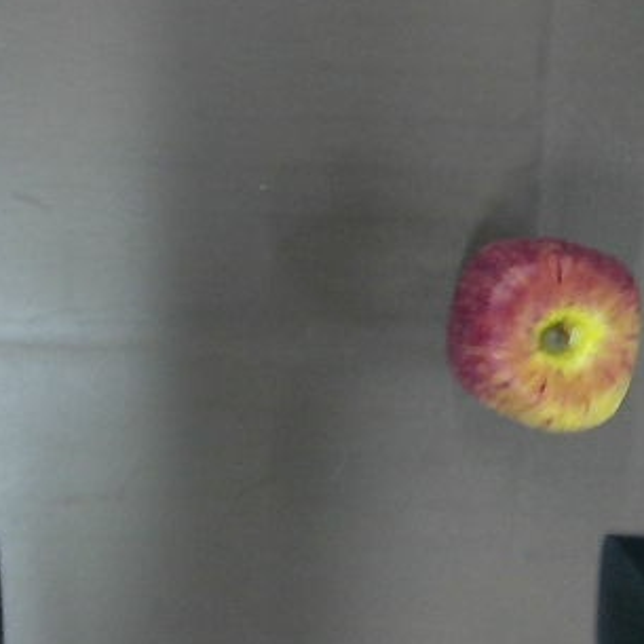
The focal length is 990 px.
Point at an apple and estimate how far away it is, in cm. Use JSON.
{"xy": [545, 311], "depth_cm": 34.1}
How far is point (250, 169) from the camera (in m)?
0.394
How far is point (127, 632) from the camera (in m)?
0.427
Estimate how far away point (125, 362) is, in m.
0.407
